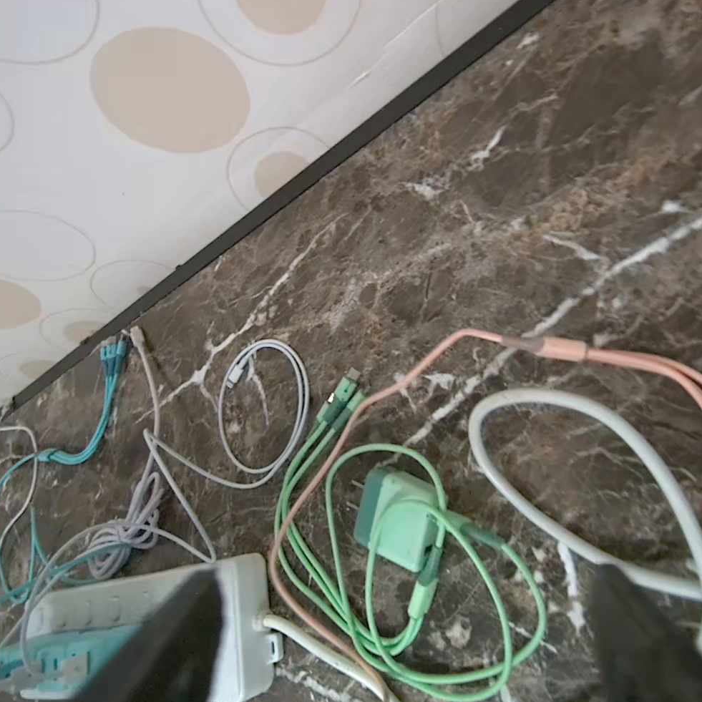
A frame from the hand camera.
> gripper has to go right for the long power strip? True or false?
false
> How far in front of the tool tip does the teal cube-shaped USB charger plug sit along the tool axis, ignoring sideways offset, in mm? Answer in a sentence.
The approach depth from the fingertips to the teal cube-shaped USB charger plug is about 125 millimeters.
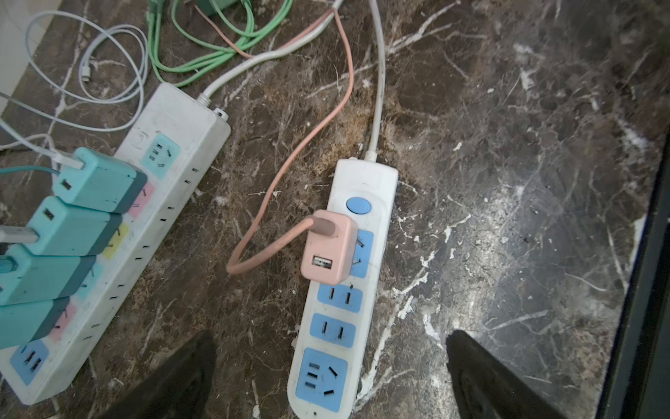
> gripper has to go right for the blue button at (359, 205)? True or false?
true
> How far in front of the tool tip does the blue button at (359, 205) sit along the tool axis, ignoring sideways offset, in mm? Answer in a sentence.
The approach depth from the fingertips to the blue button at (359, 205) is about 106 millimeters.
